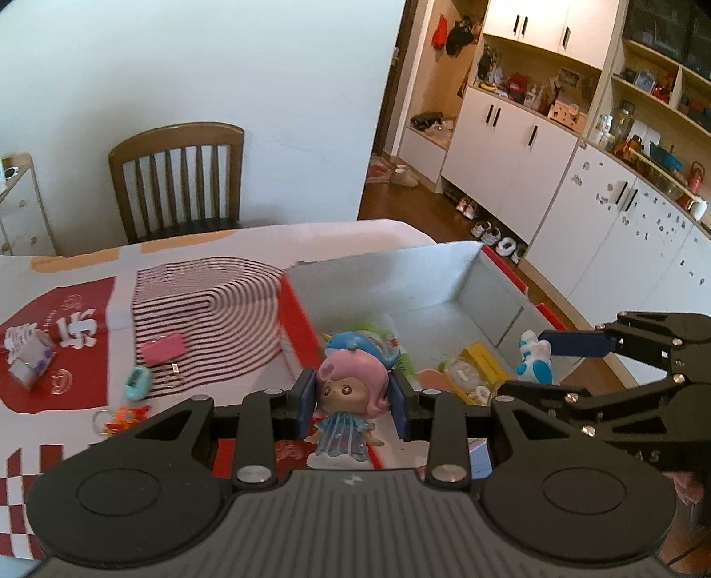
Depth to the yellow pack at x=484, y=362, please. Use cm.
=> 36.4 centimetres
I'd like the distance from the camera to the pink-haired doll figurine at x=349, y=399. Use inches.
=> 5.1 inches
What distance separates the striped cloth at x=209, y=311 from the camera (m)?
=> 0.381 metres
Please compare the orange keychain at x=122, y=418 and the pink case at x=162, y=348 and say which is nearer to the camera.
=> The orange keychain
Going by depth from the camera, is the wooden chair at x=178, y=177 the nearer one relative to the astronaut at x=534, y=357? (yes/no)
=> No
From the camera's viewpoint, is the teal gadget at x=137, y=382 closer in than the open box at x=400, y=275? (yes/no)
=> Yes
